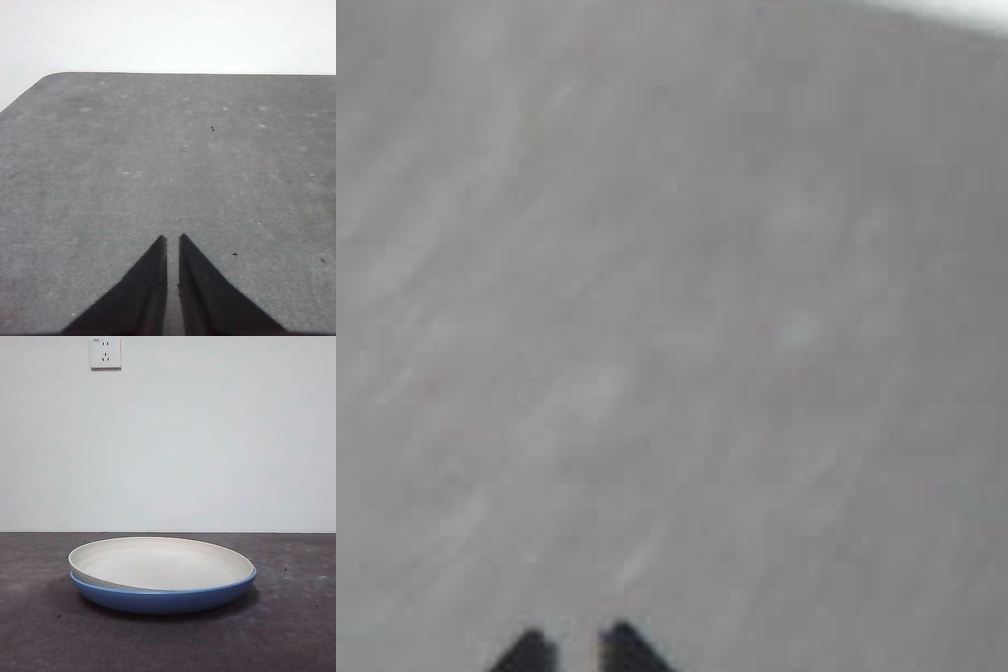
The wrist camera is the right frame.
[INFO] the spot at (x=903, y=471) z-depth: 54.2 centimetres
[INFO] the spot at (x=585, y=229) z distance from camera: 61.7 centimetres
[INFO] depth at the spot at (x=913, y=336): 59.9 centimetres
